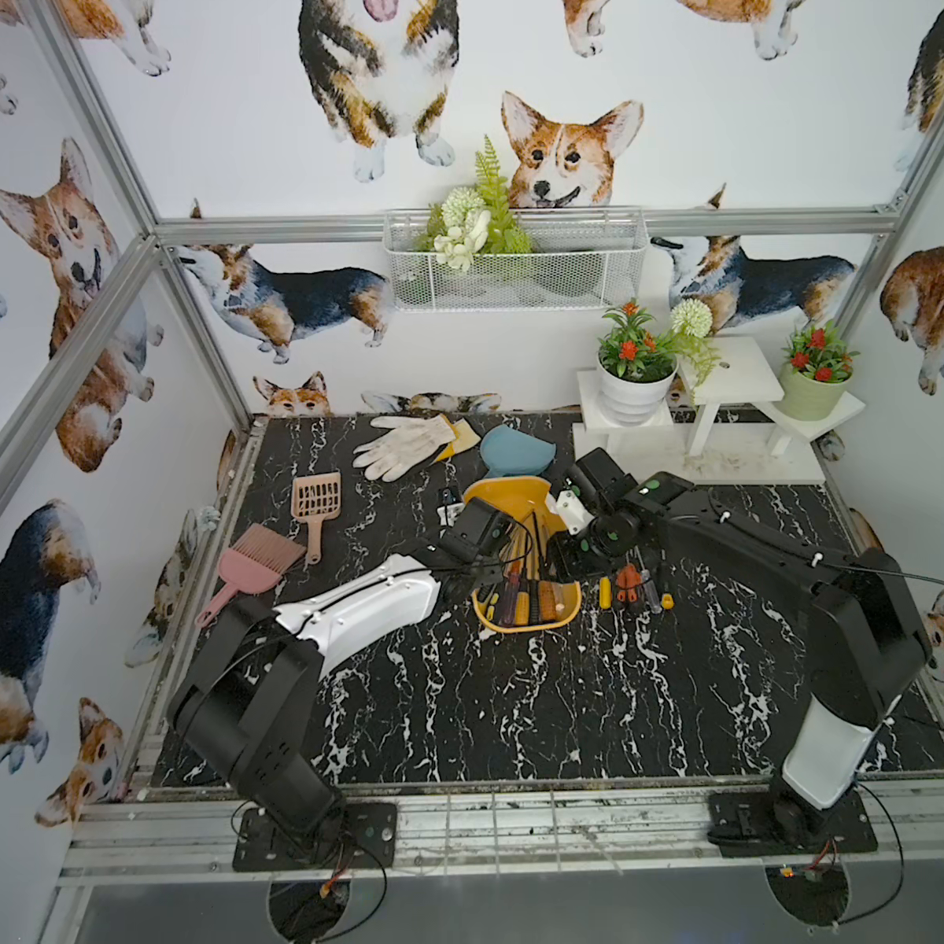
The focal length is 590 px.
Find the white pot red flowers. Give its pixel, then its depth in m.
(625, 401), 0.946 m
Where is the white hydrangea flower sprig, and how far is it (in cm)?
(687, 342), 91.7 cm
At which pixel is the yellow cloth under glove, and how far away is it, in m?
(463, 436), 1.193 m
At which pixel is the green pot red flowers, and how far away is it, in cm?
(818, 370), 93.5 cm
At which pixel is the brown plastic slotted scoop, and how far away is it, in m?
(315, 499), 1.105 m
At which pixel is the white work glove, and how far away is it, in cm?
(387, 456), 113.9 cm
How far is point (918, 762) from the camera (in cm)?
81.2
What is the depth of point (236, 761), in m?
0.442
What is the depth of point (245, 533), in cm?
104.8
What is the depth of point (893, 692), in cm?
48.9
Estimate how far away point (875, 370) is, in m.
0.951
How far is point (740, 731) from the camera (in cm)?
84.0
